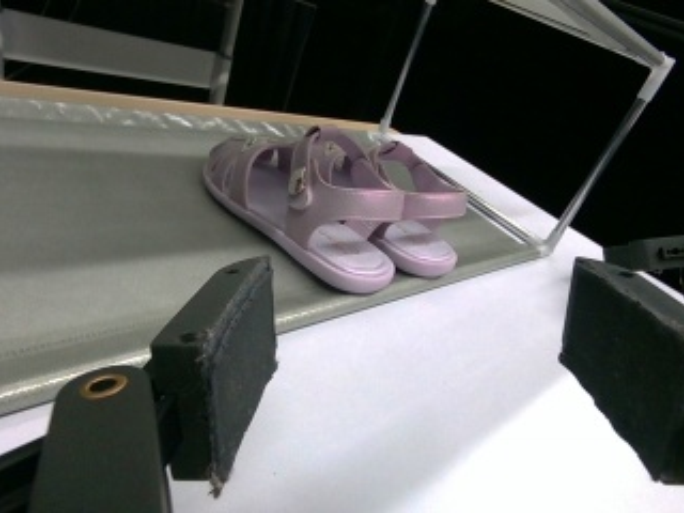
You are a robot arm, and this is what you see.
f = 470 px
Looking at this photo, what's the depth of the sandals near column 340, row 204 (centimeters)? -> That's 25.6cm.
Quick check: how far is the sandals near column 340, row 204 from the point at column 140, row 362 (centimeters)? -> roughly 12.5cm
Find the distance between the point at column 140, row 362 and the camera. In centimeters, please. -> About 19.1cm.
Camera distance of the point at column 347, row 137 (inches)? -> 11.8in or so.
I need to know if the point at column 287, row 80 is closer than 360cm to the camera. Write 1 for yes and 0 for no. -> 1
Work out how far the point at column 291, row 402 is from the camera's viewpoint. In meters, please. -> Roughly 0.208m from the viewpoint.
